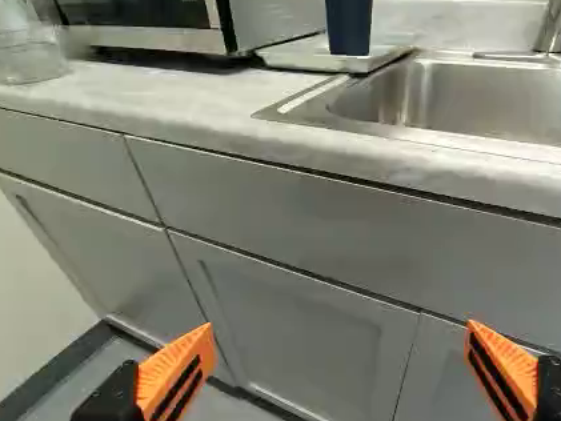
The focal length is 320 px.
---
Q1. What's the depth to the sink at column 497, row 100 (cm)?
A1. Estimated at 60.2 cm.

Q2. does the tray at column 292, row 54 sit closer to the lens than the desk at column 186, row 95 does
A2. Nope.

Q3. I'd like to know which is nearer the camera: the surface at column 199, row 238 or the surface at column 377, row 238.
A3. That's the surface at column 377, row 238.

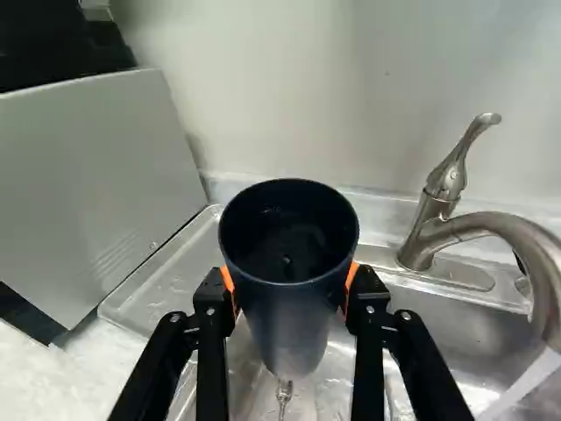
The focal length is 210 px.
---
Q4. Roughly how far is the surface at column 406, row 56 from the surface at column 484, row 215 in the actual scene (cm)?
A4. About 25.7 cm.

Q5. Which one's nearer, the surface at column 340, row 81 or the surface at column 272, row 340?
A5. It's the surface at column 272, row 340.

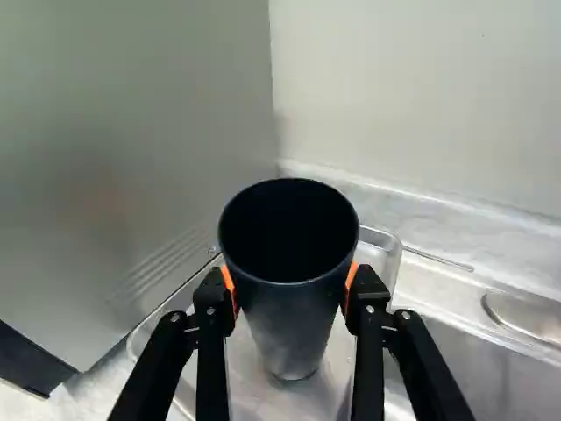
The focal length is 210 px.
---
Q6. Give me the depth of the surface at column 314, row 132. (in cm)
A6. 37.9 cm from the camera.

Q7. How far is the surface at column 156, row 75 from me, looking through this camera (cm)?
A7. Maybe 17.2 cm.

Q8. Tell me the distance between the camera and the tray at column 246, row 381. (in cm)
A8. Maybe 20.7 cm.

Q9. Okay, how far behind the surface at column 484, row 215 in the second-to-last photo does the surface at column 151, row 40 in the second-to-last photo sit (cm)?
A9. 19.3 cm.

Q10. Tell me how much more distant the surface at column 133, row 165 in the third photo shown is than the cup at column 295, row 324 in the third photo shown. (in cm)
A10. 5.5 cm more distance.

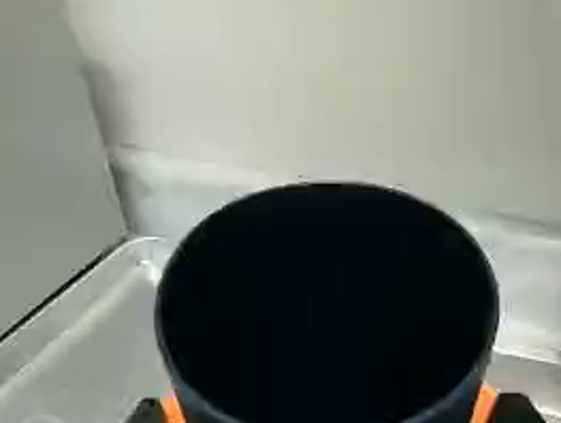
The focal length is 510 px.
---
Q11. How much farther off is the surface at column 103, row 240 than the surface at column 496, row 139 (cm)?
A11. Estimated 11.1 cm.

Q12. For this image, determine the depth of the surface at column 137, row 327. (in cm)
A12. It's 48.9 cm away.

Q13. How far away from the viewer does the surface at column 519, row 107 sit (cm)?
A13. Estimated at 40.0 cm.

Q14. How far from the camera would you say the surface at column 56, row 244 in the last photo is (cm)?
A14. 48.1 cm, roughly.

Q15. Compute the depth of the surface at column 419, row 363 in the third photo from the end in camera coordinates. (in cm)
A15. Looks like 9.5 cm.

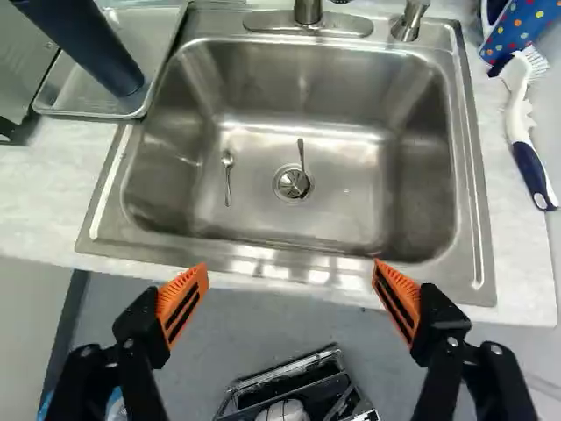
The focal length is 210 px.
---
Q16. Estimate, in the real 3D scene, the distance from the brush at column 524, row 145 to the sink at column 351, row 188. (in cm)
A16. 32.0 cm

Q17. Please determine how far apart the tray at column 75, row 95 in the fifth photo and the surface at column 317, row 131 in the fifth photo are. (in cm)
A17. Best guess: 53.6 cm.

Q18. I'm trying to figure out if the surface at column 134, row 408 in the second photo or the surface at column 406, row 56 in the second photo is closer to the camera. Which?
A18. The surface at column 134, row 408 in the second photo is closer to the camera.

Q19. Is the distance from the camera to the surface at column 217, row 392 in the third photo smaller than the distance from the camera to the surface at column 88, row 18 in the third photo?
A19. Yep.

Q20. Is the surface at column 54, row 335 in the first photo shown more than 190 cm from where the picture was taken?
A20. Nope.

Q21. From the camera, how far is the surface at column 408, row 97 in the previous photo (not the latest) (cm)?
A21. That's 43.4 cm.

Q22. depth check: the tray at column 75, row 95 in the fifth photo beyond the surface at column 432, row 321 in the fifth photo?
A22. Yep.

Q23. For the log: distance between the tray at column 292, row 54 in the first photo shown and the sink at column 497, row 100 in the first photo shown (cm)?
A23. Close to 40.3 cm.

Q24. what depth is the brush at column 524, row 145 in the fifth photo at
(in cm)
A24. Estimated at 32.0 cm.

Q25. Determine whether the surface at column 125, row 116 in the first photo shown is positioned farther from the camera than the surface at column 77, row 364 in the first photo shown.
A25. Nope.

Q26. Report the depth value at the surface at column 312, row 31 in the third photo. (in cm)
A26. Looks like 30.3 cm.

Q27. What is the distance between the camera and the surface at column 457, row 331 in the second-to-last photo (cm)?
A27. 13.8 cm.

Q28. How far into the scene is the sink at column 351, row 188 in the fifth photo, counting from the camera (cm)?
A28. 56.3 cm or so.

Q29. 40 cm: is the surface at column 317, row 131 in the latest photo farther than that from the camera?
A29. Yep.

